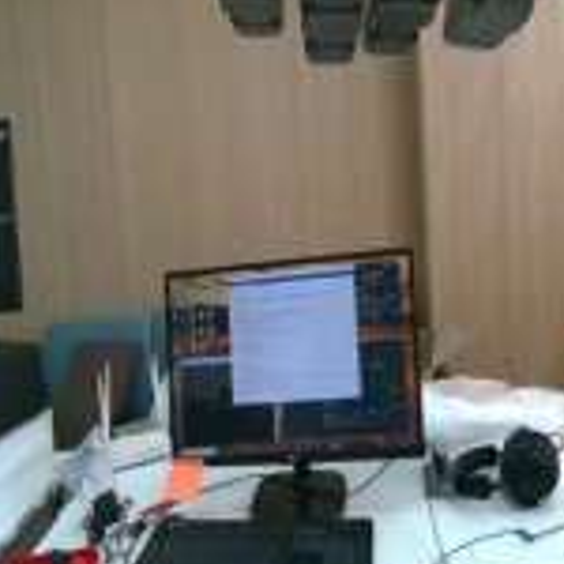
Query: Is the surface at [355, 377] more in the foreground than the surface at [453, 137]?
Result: yes
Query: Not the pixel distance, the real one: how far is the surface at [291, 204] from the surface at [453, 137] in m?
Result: Looks like 0.8 meters.
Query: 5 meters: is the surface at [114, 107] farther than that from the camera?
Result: no
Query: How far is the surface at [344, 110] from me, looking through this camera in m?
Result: Close to 2.6 meters.
